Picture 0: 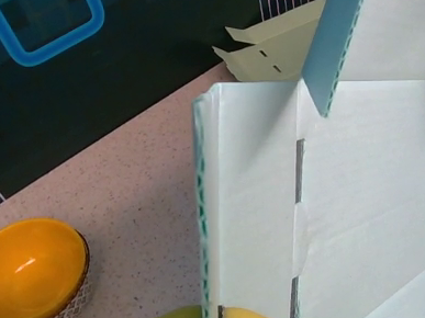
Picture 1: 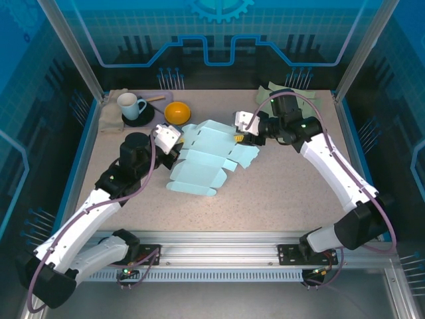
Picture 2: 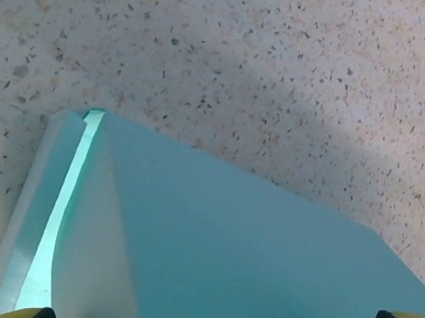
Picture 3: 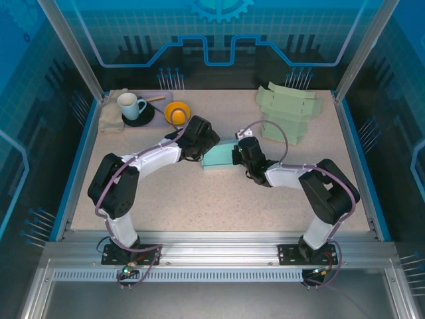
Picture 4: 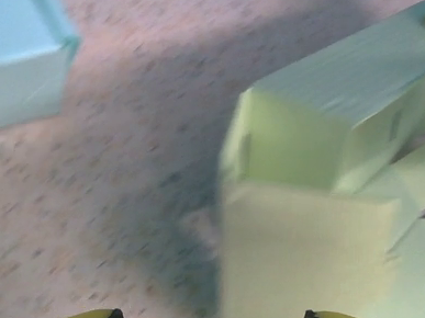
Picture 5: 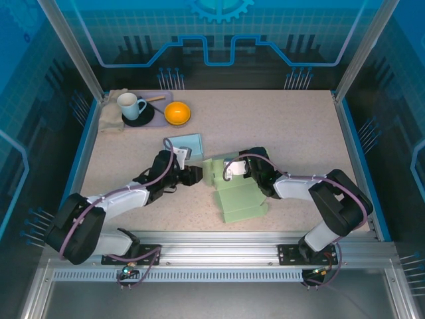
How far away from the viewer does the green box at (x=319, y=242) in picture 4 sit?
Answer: 0.102 metres.
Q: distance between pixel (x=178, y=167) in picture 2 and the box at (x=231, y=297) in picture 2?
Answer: 0.065 metres.
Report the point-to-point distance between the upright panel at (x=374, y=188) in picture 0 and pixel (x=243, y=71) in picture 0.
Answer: 0.509 metres.
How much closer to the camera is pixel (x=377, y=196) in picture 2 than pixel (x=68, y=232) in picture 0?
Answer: 0.152 metres.
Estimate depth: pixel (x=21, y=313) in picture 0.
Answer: 0.378 metres.
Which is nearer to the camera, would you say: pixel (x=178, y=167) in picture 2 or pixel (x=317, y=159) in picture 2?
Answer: Pixel (x=178, y=167) in picture 2.
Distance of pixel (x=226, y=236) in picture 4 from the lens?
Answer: 0.109 metres.
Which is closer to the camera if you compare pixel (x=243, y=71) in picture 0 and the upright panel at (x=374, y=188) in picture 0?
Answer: The upright panel at (x=374, y=188) in picture 0.
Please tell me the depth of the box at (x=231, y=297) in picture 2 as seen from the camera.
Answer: 0.107 metres.
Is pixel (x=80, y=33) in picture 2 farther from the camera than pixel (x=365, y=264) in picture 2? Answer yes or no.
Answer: No.
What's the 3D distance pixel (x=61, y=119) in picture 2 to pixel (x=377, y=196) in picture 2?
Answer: 0.196 metres.
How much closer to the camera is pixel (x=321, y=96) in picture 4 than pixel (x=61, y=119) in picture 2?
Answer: 0.021 metres.
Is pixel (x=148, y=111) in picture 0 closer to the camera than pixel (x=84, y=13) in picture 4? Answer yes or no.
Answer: No.
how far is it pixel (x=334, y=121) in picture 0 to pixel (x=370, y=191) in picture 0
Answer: 0.042 metres.
